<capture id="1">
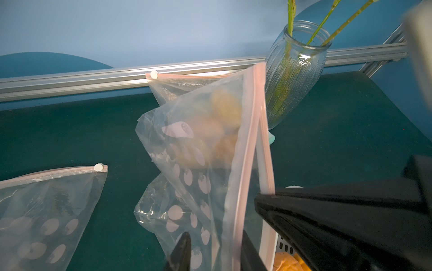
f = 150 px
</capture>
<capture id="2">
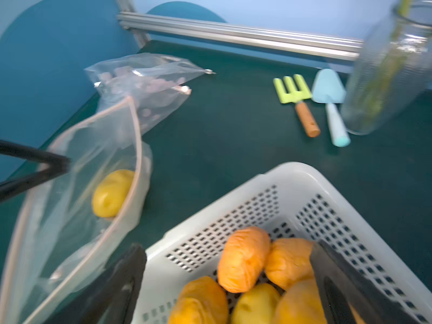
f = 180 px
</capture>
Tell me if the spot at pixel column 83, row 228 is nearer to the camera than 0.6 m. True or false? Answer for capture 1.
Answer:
true
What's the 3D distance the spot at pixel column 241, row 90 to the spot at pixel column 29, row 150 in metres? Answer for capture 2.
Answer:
~0.415 m
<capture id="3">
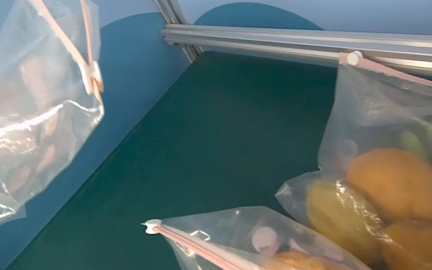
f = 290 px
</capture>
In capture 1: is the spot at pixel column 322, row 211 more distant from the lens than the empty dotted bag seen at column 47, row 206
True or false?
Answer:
false
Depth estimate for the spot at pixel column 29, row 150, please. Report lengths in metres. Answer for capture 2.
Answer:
~0.163 m
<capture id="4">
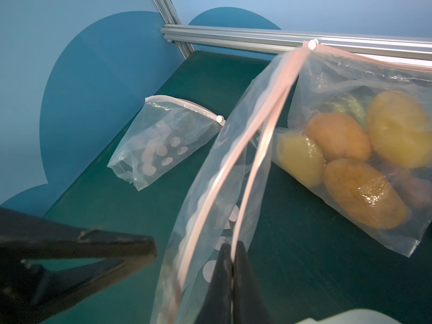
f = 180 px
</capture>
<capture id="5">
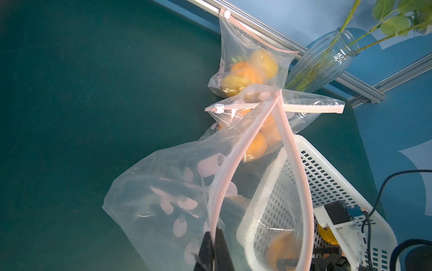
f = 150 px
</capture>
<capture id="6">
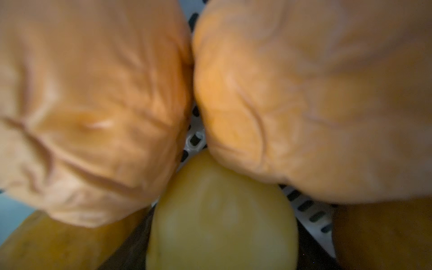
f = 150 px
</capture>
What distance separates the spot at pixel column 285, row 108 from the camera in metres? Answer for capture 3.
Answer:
~0.503 m
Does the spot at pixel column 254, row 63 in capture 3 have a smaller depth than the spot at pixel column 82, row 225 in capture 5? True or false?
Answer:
false
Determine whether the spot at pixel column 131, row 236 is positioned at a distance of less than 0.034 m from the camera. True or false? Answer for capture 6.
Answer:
false
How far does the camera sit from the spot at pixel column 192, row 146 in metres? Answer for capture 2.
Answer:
~0.411 m
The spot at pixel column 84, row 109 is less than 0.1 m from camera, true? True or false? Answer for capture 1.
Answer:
false
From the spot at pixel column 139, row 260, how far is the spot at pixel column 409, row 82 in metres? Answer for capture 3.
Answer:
~0.405 m
